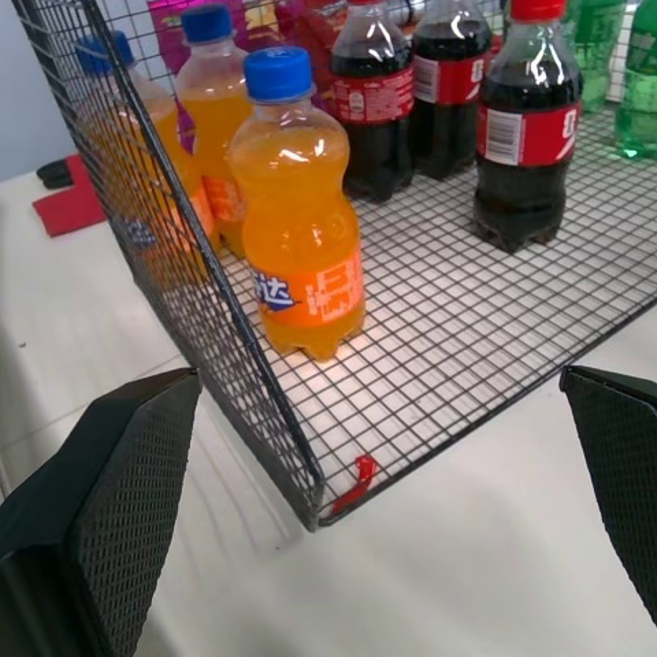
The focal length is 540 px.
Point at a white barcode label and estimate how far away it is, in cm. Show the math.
Location: (504, 126)
Endpoints: (501, 163), (505, 112)
Span in the image = √((505 - 501)² + (163 - 112)²) = 51 px
Real span ≈ 2.9 cm
Depth = focal length × real span / span in the image = 540 × 2.9 / 51 = 30.7 cm
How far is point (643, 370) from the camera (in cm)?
27.4
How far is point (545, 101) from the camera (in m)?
0.300
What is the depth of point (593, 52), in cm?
45.0
